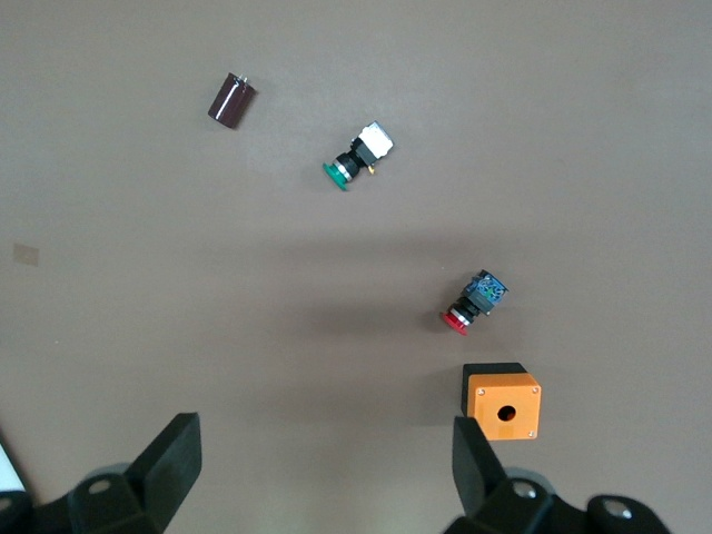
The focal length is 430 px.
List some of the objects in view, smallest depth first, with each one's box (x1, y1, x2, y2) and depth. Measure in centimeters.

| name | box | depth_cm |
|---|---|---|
| dark brown battery | [208, 72, 256, 129] | 45.9 |
| orange control box | [462, 363, 542, 441] | 50.6 |

